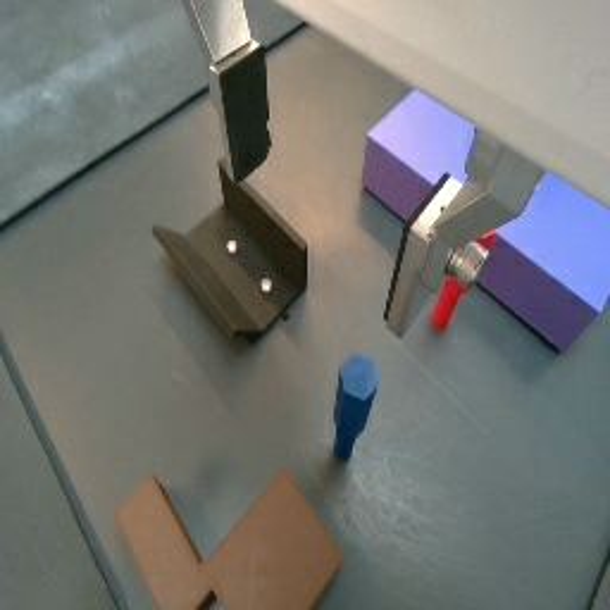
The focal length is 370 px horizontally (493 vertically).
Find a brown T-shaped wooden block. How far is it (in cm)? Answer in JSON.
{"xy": [277, 556], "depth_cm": 23.5}
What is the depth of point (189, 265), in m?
0.330
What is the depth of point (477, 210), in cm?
9.7
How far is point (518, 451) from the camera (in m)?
0.293
